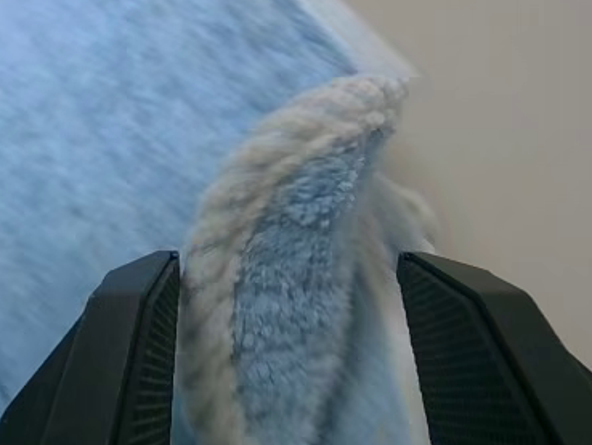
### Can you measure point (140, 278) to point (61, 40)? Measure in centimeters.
Roughly 8.9 centimetres

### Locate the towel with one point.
(69, 174)

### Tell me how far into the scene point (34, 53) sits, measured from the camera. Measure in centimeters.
Roughly 14.3 centimetres

